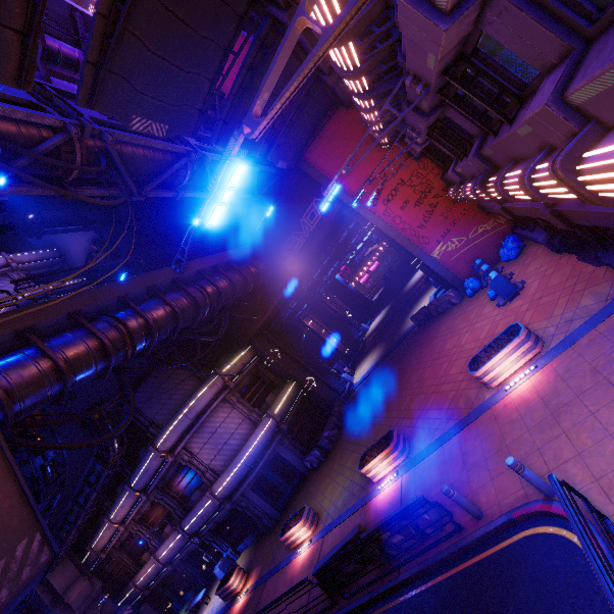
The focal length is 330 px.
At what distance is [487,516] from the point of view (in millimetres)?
7601

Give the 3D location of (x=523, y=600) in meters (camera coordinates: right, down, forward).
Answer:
(4.01, 5.44, 5.95)

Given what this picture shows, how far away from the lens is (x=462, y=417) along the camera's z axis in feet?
36.4

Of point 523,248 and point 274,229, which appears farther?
point 274,229

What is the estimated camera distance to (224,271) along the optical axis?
19.1m

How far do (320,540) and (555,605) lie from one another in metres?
10.5

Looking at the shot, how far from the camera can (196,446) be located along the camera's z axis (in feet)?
68.7

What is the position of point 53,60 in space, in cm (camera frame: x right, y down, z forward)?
(-800, -777, 1046)

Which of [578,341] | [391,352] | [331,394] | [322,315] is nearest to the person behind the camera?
[578,341]

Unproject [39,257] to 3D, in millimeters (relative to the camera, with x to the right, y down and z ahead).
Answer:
(-25637, -4705, 31411)

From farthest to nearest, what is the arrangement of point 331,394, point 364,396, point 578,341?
point 331,394 > point 364,396 > point 578,341

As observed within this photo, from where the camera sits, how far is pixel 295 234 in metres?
22.9

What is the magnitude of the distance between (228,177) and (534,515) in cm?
868

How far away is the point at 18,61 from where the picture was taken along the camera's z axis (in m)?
5.56

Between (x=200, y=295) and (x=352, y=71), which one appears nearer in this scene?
(x=352, y=71)

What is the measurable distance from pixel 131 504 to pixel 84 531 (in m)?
10.3

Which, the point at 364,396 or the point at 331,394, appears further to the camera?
the point at 331,394

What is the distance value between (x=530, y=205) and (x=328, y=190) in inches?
265

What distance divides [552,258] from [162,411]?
2258 cm

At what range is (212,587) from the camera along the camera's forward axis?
23.1 metres

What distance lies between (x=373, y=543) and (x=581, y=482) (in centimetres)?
582

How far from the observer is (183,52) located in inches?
321

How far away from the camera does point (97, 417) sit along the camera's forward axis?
17469mm
